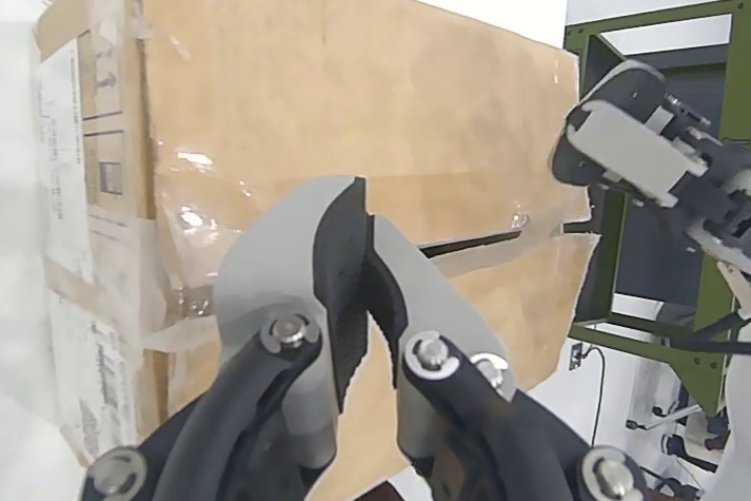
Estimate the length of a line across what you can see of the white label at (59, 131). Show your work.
Actual span ≈ 10.2 cm
Opposite edges: (54, 53), (68, 270)
Span in the image = √((68 - 54)² + (270 - 53)²) = 217 px
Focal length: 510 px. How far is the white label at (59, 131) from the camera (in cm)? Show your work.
Depth = focal length · actual span / span in the image = 510 · 10.2 / 217 = 24.0 cm
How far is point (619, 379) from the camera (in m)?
2.72
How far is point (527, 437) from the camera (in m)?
0.07
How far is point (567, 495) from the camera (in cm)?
6.6
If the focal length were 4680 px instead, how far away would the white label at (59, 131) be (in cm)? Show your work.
Depth = focal length · actual span / span in the image = 4680 · 10.2 / 217 = 220.0 cm
